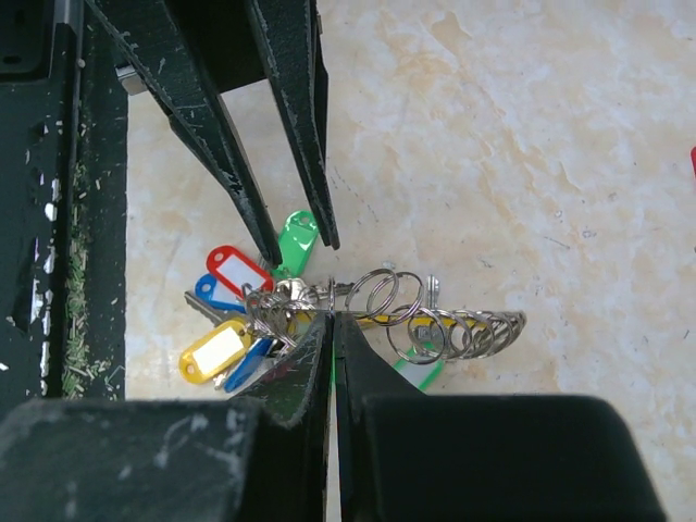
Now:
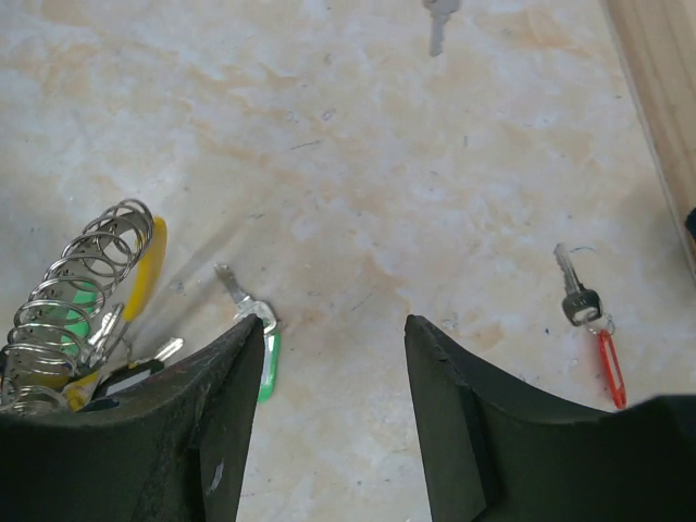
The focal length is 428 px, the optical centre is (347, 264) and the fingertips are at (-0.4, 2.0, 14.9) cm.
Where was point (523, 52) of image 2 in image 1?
out of view
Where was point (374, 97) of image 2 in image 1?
[631, 248]
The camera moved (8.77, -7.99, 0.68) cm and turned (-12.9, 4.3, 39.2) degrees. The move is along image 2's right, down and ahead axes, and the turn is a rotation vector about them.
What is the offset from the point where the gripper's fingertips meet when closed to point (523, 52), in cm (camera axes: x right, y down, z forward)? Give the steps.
Match in image 1: out of view, so can't triangulate
Estimated depth ≈ 28.5 cm
Right of the camera ≈ 11.9 cm
Down from the camera ≈ -14.3 cm
Offset = (right, down, depth) - fingertips = (11.9, -14.3, 28.5) - (-0.4, 2.0, 14.9) = (12.3, -16.3, 13.6) cm
Would the fingertips close on that exact spot? no
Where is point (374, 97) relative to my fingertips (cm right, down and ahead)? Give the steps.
Match in image 1: (631, 248)
Lens distortion: small
Corrected for the turn = (631, 248) rotated by (12.9, -4.3, -39.2) degrees = (502, -17)
Disparity in x = 502 - 374 = 128 px
Pixels from centre = 502 - 347 = 155 px
Depth = (focal length · move right - pixels from centre · move ahead) / disparity = (428 · 8.77 - 155 · 0.68) / 128 = (3753.56 - 105.4) / 128 = 3648.16 / 128 = 28.5 cm
Right of the camera = (x - centre x) · depth / focal length = (374 - 347) · 28.5 / 428 = 1.8 cm
Down from the camera = (y - centre y) · depth / focal length = (97 - 264) · 28.5 / 428 = -11.1 cm
Offset = (right, down, depth) - fingertips = (1.8, -11.1, 28.5) - (-0.4, 2.0, 14.9) = (2.2, -13.1, 13.6) cm
Would the fingertips close on that exact spot? no
